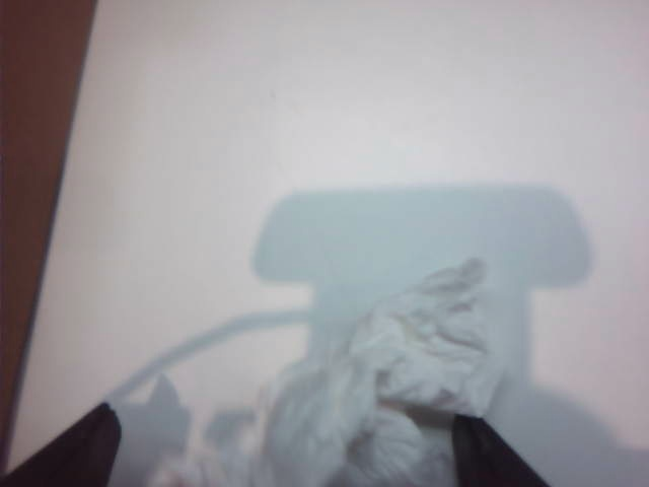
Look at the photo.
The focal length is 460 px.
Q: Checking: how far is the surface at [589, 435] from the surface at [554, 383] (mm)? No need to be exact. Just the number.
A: 12
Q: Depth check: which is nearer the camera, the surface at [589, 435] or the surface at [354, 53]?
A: surface at [589, 435]
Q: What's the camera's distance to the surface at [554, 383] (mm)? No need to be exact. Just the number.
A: 102
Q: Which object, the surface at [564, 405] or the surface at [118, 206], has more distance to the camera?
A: surface at [118, 206]
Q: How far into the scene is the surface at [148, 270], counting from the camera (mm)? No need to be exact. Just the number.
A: 131
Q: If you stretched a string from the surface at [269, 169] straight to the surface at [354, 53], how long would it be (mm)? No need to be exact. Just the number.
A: 40
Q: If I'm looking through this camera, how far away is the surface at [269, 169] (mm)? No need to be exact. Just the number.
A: 129
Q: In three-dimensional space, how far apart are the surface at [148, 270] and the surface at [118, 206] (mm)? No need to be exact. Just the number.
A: 23
